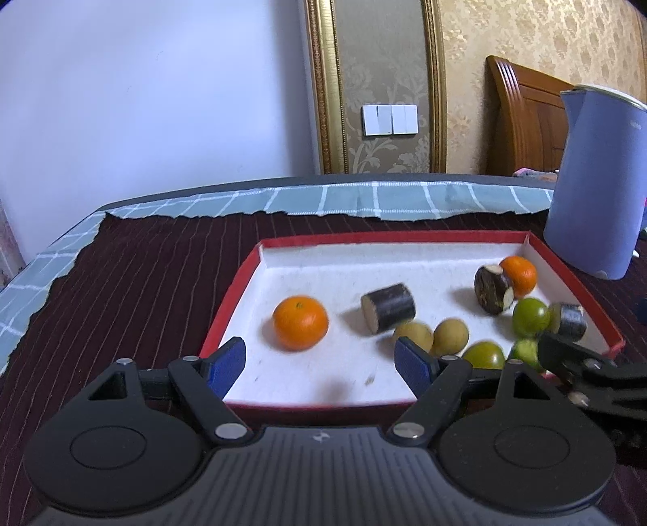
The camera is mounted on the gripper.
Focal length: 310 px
<question>Suppose the fingers open to 0.06 m. Is the orange at column 300, row 323 too wide to slip between them?
a: Yes b: No</question>
<answer>b: No</answer>
<question>Someone wants to drag the dark maroon striped cloth at column 121, row 283 to the red-rimmed white tray at column 233, row 302. Do they drag it right or left in the picture?
a: left b: right</question>
<answer>b: right</answer>
<question>Horizontally in the photo, is the path from the wooden headboard at column 522, row 117 to the dark maroon striped cloth at column 121, row 283 to the right or to the left?
a: right b: left</question>
<answer>b: left</answer>
<question>Which direction, right or left, gets the wooden headboard at column 522, row 117 over to the orange at column 300, row 323?
a: right b: left</question>
<answer>b: left</answer>
<question>To end up at the wooden headboard at column 522, row 117, does the dark maroon striped cloth at column 121, row 283 have to move farther from the camera or closer to it?
a: farther b: closer</question>
<answer>a: farther</answer>
<question>Taking the light-blue check cloth at column 364, row 198 as reference, does the dark maroon striped cloth at column 121, row 283 lie to the right or left of it in the picture?
a: left b: right</question>
<answer>a: left</answer>
<question>In the image, is the dark maroon striped cloth at column 121, row 283 up or down from the light-blue check cloth at column 364, row 198?
a: up b: down</question>
<answer>b: down</answer>
